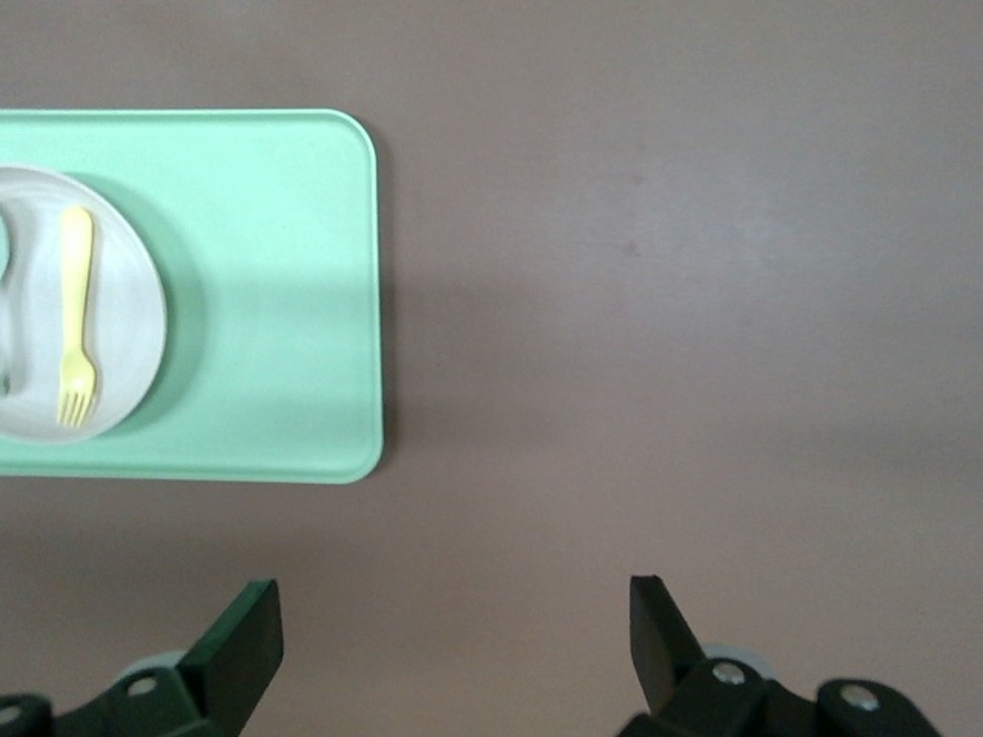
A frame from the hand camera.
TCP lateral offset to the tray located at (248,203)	Left 16 centimeters.
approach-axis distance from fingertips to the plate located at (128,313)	28 centimeters.
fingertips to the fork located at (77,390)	41 centimeters.
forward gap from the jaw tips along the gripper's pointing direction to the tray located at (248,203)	27 centimeters.
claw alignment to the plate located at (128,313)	Left 26 centimeters and up 7 centimeters.
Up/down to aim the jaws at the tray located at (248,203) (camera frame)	Up.
